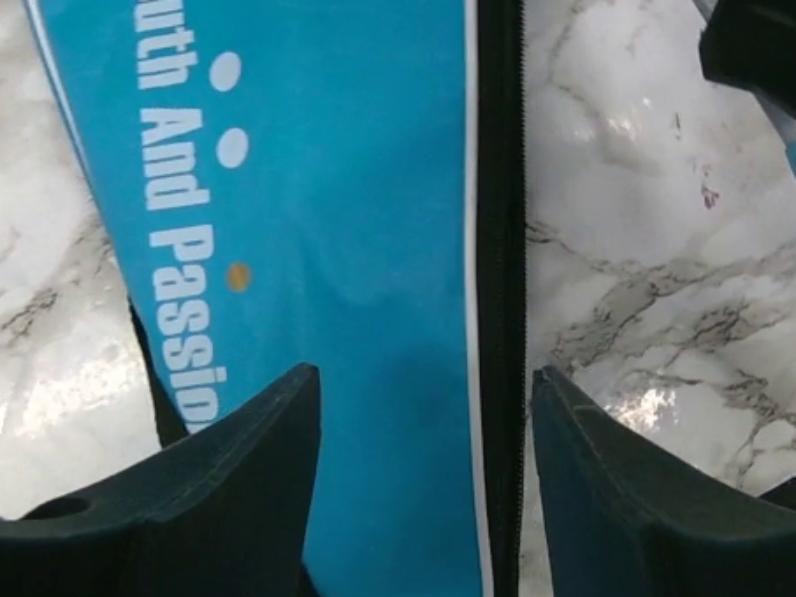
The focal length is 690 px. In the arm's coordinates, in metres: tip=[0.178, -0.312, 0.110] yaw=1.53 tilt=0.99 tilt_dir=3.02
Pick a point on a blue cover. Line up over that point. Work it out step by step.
Blue cover: pixel (253, 30)
Spot straight below the gripper: (416, 379)
Error right in the image ≈ -0.047 m
Error up in the image ≈ 0.100 m
Image right, in the arm's axes = (cos(yaw), sin(yaw)) = (cos(1.53), sin(1.53)) = (0.041, 0.999)
Image up, in the arm's axes = (-sin(yaw), cos(yaw)) = (-0.999, 0.041)
Move = error right × image right + error up × image up = -0.047 × (0.041, 0.999) + 0.100 × (-0.999, 0.041) = (-0.102, -0.043) m
Goal = tip + move = (0.178, -0.312) + (-0.102, -0.043) = (0.076, -0.355) m
Length of the move = √((-0.102)² + (-0.043)²) = 0.111 m
Lined up before the move (within 0.02 m)? 0.111 ≥ 0.02, so no
